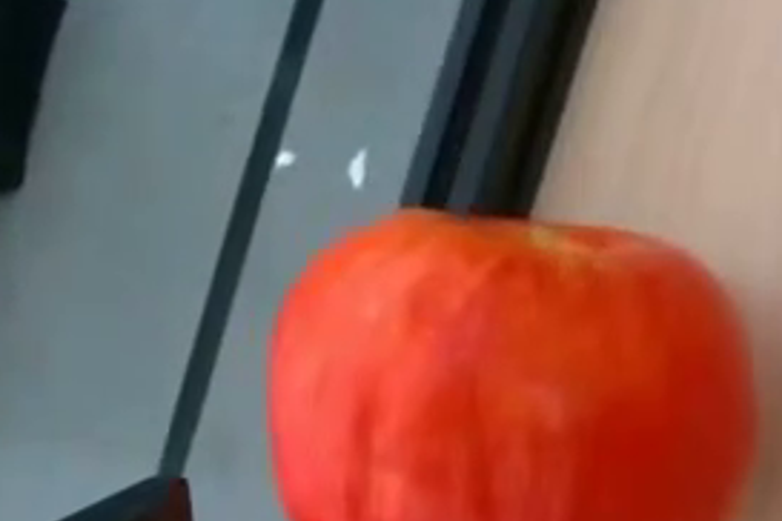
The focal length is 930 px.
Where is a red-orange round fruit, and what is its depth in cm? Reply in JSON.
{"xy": [508, 436], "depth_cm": 11.5}
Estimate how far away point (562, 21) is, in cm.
19.6
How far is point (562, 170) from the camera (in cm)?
19.3
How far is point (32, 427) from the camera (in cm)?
178.3
